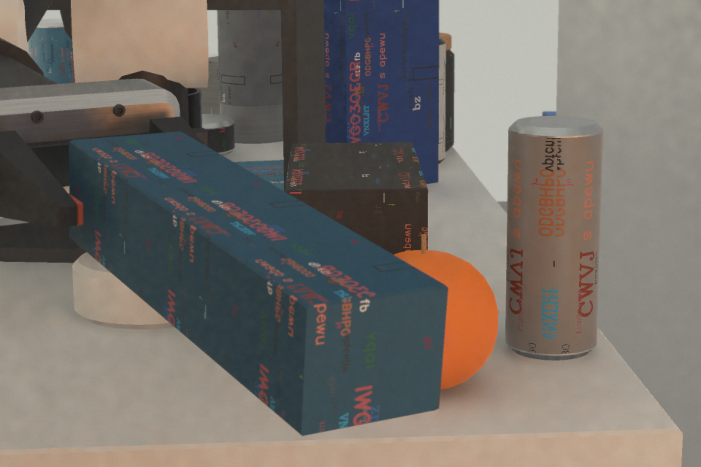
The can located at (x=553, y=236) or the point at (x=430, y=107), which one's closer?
The can located at (x=553, y=236) is the nearer one.
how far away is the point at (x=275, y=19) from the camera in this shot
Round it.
It's about 1.6 metres away.
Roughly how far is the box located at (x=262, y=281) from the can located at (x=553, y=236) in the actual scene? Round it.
It's about 0.4 metres.
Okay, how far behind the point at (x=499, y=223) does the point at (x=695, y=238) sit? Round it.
The gap is 0.6 metres.
